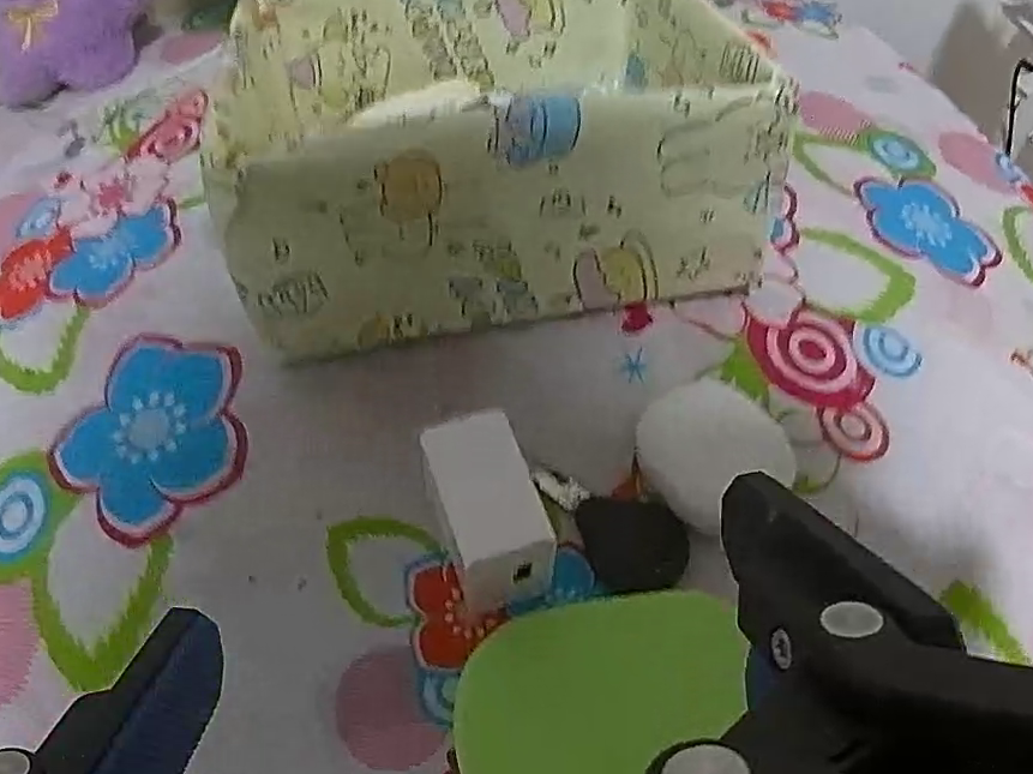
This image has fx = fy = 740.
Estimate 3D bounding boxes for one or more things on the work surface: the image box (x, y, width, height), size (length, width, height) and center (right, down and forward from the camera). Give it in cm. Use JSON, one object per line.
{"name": "white rectangular box", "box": [420, 410, 135, 204], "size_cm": [4.9, 2.7, 3.6], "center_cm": [-0.9, 4.0, 21.3]}

